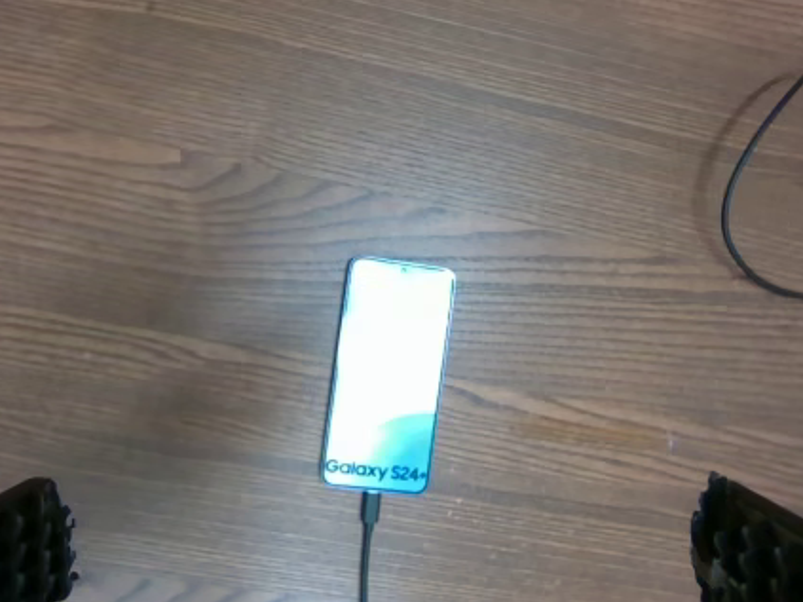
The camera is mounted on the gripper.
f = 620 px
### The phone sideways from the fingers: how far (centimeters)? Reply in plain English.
Close to 1.8 centimetres to the right.

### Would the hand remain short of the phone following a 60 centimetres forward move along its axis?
no

